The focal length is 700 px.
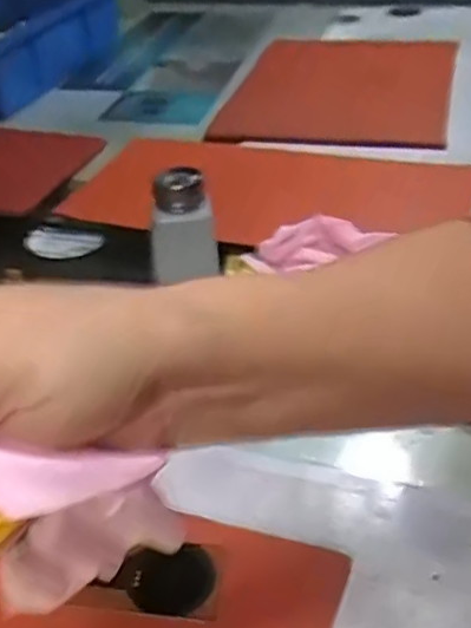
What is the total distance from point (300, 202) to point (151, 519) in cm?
54.6

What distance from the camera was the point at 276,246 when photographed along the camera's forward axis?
2.165ft

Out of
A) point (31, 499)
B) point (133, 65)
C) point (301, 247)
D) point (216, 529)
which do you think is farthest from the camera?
point (133, 65)

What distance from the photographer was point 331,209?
85.8cm

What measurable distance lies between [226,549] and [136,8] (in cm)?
144.5

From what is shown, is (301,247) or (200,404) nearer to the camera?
(200,404)

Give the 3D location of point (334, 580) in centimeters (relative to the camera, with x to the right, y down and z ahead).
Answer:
(5.6, 15.0, 38.7)

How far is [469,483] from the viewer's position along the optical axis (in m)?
0.456

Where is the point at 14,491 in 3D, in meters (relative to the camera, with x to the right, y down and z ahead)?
(-0.055, 0.044, 0.169)

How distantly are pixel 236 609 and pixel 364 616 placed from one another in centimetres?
6.9

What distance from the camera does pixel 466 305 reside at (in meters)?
0.265

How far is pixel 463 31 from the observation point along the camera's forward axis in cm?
133.0

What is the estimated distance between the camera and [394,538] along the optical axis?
1.330ft

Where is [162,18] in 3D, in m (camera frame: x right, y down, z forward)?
(-0.160, -0.631, 1.558)

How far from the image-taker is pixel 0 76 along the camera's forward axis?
0.952 metres

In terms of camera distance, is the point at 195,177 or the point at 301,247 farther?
the point at 301,247

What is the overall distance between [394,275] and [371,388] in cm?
4.2

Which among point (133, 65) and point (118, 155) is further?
point (133, 65)

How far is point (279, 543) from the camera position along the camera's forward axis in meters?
0.401

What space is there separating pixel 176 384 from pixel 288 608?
0.224 meters

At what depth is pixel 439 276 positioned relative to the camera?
265mm

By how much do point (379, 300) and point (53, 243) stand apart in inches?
21.88

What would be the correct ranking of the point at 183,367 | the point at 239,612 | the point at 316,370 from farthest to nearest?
the point at 239,612 > the point at 316,370 > the point at 183,367
